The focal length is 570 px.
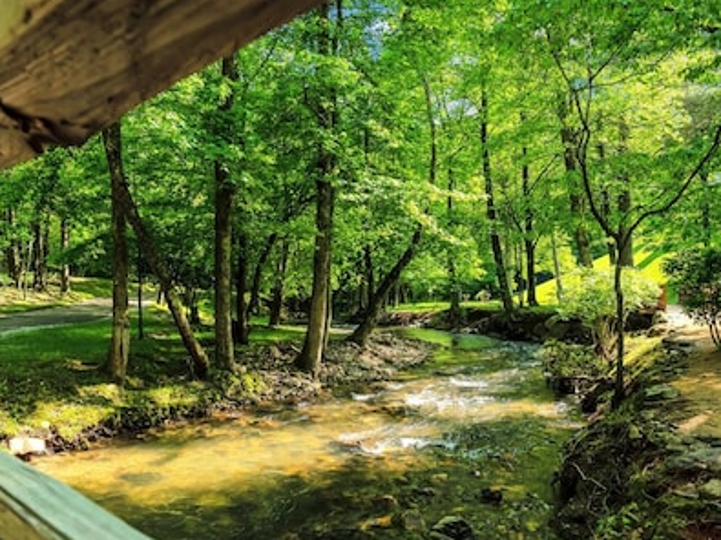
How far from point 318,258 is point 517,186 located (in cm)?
1412

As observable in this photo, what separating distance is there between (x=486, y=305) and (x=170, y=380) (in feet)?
63.5

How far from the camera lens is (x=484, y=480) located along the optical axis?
22.4ft

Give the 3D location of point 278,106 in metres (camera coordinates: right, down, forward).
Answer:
(-1.65, -3.26, 11.71)

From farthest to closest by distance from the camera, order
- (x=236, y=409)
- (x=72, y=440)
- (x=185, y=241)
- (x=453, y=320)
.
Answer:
(x=453, y=320) > (x=185, y=241) > (x=236, y=409) > (x=72, y=440)

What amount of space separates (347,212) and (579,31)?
747 cm

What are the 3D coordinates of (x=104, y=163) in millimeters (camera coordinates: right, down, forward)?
(-4976, -2056, 11270)

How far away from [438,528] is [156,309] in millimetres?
18144

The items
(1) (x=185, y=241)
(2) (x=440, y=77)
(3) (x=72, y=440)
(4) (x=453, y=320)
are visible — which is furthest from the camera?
(4) (x=453, y=320)

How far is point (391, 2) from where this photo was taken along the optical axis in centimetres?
1287

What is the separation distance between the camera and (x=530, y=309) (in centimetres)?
2232

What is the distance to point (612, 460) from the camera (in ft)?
19.1

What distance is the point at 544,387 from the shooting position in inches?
473

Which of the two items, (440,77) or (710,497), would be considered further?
(440,77)

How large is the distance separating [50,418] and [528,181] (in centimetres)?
2073

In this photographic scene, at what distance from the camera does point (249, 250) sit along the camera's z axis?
14492mm

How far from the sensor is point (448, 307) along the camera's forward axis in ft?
94.2

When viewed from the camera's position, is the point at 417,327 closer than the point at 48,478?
No

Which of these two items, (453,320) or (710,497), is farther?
(453,320)

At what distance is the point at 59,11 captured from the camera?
2.16 feet

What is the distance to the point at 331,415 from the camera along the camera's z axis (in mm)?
10299

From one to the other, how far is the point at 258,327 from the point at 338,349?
4.12 metres

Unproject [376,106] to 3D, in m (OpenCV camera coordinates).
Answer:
(0.36, -3.55, 12.75)
